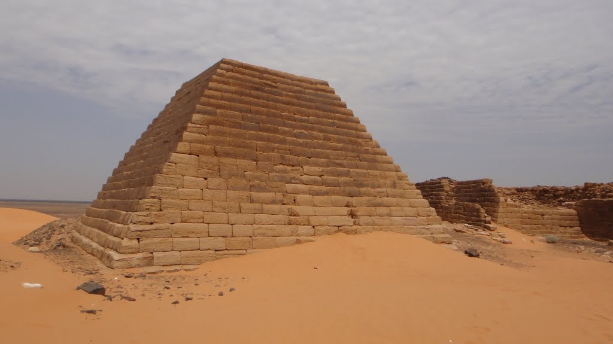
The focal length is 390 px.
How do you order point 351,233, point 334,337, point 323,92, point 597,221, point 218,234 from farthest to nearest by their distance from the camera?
point 597,221
point 323,92
point 351,233
point 218,234
point 334,337

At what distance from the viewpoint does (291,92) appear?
1060 cm

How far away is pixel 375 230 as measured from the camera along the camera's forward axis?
9539mm

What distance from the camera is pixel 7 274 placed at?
546 cm

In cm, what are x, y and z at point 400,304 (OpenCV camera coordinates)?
(129, 183, 540)

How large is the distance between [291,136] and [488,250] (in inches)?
315

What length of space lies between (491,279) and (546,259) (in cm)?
603

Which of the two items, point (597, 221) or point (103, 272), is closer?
point (103, 272)

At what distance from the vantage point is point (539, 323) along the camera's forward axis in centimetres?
504

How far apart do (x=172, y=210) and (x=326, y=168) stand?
3.92 meters

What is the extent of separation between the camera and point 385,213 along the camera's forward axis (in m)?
9.97

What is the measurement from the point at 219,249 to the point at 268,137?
2.98 metres

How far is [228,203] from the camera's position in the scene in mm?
8055

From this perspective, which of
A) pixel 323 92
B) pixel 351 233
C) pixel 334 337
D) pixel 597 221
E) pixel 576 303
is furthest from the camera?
pixel 597 221

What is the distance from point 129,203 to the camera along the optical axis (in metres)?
7.74

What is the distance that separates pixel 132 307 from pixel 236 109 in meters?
5.46

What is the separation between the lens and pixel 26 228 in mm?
17281

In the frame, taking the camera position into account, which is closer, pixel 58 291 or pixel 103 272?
pixel 58 291

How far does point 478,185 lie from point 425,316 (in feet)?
55.8

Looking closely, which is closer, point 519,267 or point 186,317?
point 186,317

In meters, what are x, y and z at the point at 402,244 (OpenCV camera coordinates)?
(2.25, 1.70, 9.16)

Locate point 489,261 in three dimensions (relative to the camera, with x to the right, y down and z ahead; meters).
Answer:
(4.78, 2.32, 10.20)

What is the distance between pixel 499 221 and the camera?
18.5m
